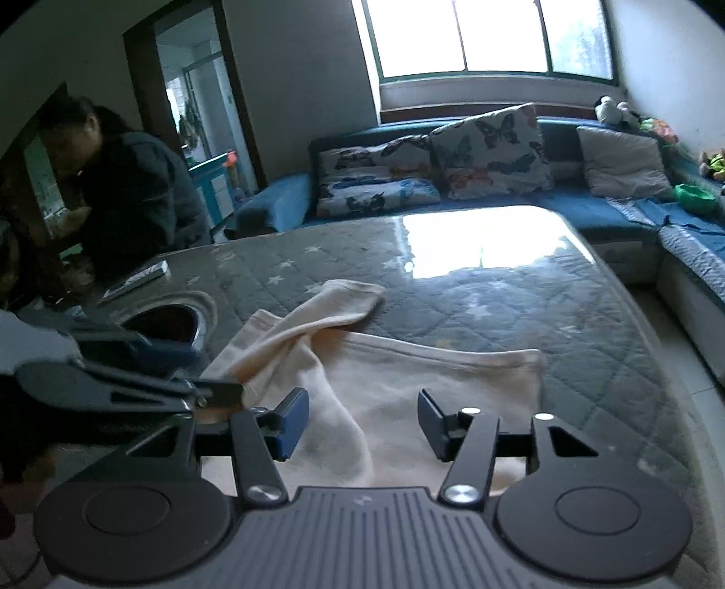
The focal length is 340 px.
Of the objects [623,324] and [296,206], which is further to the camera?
[296,206]

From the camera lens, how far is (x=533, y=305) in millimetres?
304

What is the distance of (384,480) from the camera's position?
0.19 metres

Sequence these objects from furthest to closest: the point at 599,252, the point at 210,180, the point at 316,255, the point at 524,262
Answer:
the point at 210,180
the point at 599,252
the point at 316,255
the point at 524,262

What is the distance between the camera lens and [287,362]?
0.926 feet

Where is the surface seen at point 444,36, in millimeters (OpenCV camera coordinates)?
(612, -2125, 1834)

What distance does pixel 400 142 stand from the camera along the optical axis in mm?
1600

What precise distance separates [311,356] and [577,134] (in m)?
1.99

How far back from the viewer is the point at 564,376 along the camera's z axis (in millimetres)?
228

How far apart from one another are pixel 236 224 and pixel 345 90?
3.469ft

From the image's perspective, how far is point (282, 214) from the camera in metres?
1.37

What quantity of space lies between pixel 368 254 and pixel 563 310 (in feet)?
0.88

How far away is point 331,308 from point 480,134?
1.60 m

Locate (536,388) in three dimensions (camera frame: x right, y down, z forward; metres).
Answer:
(0.124, 0.051, 0.215)

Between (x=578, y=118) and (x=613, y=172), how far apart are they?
473 millimetres

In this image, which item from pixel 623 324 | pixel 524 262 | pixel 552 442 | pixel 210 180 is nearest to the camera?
pixel 552 442

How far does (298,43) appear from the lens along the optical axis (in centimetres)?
144.6

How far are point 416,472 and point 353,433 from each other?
0.172 ft

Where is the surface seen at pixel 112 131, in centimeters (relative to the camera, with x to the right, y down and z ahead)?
(-64.4, -47.7, 58.4)

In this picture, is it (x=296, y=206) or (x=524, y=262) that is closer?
(x=524, y=262)

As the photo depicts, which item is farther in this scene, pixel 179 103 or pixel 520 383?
pixel 179 103

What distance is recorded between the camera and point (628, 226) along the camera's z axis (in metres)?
1.07

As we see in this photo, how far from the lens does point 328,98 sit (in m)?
1.66
